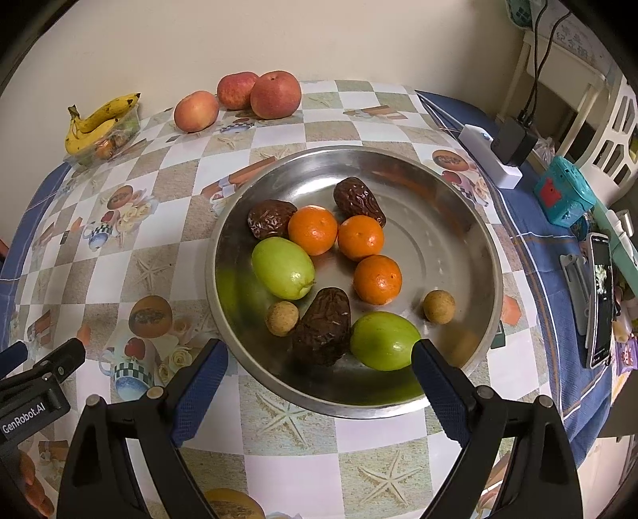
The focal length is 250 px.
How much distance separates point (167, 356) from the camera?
16.3cm

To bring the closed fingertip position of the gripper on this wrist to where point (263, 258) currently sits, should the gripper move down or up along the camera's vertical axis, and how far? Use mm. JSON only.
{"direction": "up", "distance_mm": 48}

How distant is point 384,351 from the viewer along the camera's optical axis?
0.452ft

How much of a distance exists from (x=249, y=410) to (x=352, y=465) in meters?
0.08

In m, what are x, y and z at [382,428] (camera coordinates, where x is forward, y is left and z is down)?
(0.144, -0.045, 0.109)

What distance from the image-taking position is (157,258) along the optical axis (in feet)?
0.67

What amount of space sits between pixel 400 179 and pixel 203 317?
8.80 inches

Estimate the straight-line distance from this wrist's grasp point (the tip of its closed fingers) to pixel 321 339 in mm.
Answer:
13

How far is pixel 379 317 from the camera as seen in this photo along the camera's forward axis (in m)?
0.15

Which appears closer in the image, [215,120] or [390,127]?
[390,127]

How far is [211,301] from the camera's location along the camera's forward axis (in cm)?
15.2

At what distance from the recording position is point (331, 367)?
163 mm

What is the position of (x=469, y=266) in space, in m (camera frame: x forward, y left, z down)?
(0.187, -0.134, -0.007)

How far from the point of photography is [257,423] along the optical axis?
0.15 meters

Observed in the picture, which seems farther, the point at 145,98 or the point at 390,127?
the point at 145,98

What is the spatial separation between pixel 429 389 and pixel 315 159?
0.701ft

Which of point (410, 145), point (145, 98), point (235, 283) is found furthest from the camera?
point (145, 98)

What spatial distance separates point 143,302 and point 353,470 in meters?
0.22

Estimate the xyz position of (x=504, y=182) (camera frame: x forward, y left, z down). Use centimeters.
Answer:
(24.5, -25.5, -12.6)

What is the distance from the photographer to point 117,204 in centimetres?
24.2

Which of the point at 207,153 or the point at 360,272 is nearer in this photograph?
the point at 360,272

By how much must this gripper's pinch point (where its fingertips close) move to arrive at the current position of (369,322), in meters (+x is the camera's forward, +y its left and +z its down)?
(0.018, -0.031, -0.007)

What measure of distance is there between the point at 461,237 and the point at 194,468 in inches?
11.79

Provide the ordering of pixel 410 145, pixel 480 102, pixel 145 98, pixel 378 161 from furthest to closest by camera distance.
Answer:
pixel 480 102 > pixel 145 98 > pixel 410 145 > pixel 378 161

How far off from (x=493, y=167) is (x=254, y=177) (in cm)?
31.0

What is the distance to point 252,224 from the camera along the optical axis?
19.2 centimetres

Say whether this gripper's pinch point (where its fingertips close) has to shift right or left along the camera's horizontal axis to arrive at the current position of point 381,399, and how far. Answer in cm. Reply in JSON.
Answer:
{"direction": "right", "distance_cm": 3.8}
